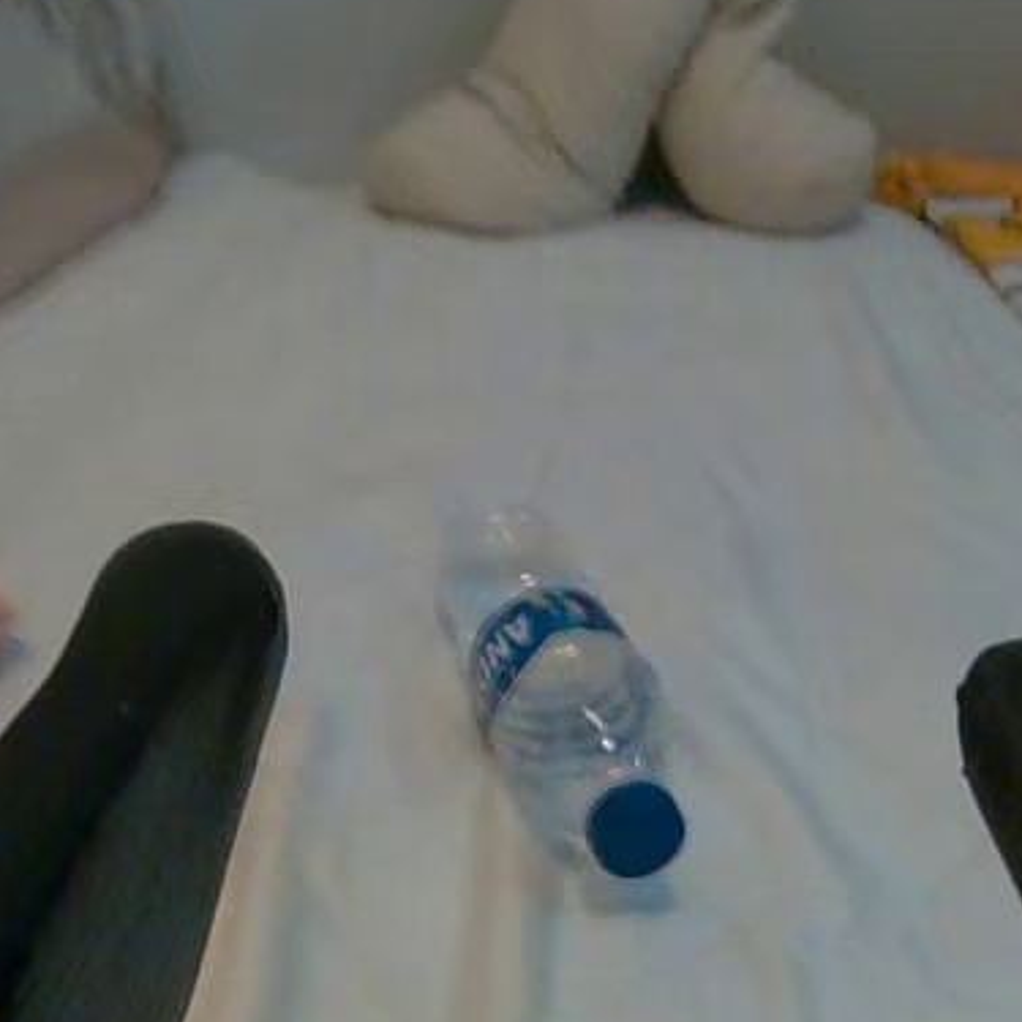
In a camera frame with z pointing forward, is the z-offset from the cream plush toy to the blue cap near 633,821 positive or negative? Negative
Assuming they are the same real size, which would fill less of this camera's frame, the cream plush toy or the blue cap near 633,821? The cream plush toy
